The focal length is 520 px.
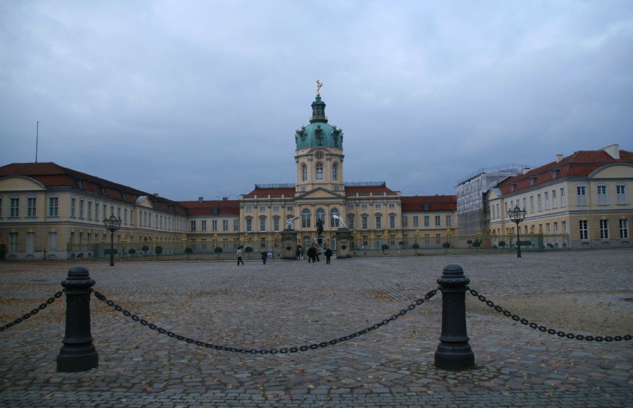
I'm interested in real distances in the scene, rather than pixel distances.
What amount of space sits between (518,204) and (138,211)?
5156cm

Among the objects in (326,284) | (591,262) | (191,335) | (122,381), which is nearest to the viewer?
(122,381)

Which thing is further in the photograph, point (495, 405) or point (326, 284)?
point (326, 284)

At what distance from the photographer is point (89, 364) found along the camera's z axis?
6.74m

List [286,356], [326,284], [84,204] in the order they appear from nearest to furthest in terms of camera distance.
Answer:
1. [286,356]
2. [326,284]
3. [84,204]

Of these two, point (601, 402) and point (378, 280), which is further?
point (378, 280)

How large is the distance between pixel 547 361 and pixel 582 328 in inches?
105

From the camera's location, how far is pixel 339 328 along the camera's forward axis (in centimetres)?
942

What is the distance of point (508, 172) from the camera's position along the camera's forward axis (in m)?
79.2

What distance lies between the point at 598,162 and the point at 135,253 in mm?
49713

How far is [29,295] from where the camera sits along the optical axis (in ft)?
52.5

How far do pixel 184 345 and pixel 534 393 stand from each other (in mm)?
5088

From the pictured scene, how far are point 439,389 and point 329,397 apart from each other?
1226 mm

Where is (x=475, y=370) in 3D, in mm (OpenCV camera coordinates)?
(1949, 2044, 6441)

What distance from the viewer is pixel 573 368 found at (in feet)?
21.4

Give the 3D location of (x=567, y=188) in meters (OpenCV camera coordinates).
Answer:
(26.00, -1.60, 54.22)

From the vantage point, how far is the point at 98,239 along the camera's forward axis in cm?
6188

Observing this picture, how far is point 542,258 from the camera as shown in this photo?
117ft

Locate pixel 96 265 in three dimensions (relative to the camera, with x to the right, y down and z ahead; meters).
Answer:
(-16.50, 4.60, 39.34)

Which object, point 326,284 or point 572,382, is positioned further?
point 326,284

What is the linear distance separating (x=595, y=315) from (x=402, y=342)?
470cm

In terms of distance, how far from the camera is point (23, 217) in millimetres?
53812

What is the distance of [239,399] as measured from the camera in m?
5.54
